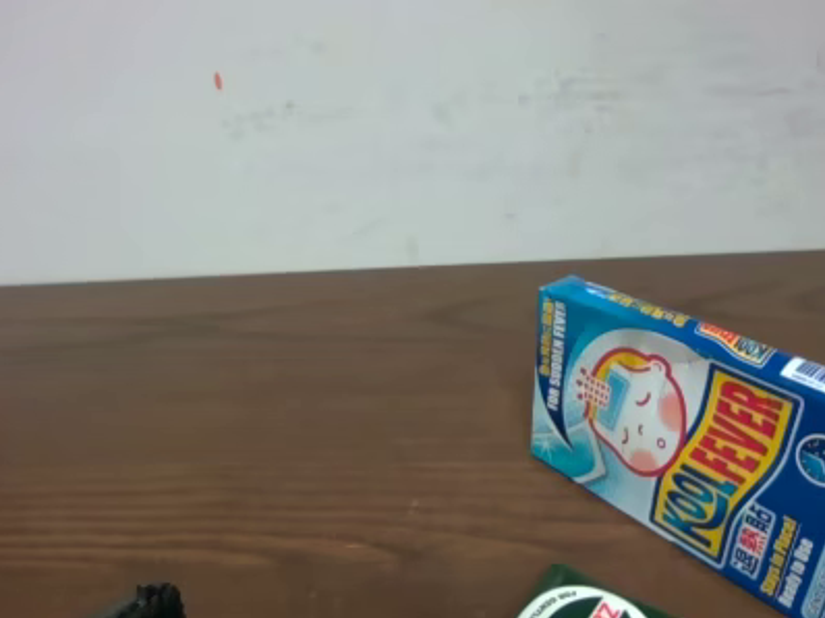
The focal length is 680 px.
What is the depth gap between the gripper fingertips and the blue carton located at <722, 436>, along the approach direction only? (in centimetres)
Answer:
17.3
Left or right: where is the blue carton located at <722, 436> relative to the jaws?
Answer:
right
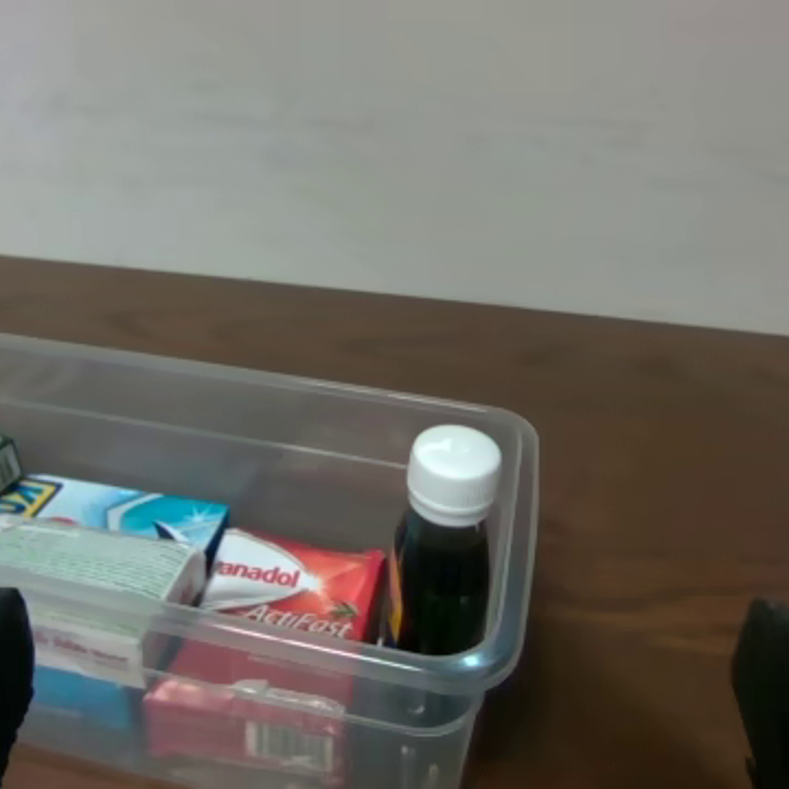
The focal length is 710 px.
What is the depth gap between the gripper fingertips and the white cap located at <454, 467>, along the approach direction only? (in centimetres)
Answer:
12.2
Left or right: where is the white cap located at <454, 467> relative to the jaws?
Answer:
right
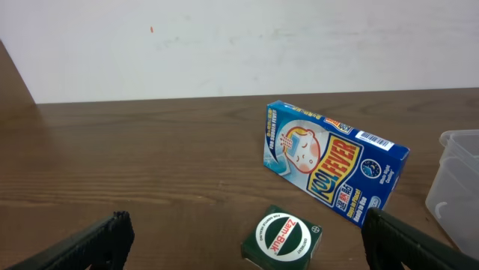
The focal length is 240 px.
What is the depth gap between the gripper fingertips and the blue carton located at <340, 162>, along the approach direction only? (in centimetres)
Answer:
16.4
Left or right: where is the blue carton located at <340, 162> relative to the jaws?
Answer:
right
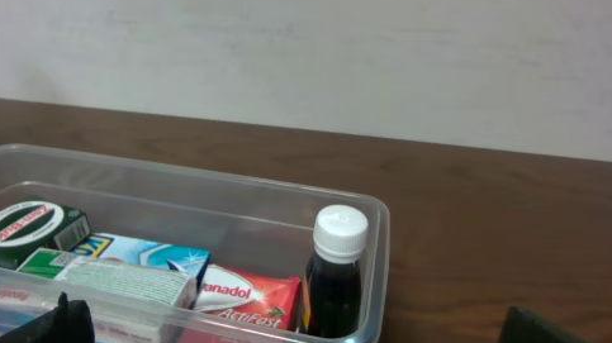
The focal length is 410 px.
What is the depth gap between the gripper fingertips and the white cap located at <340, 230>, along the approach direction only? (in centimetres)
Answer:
12.2
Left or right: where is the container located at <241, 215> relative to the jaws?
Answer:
left
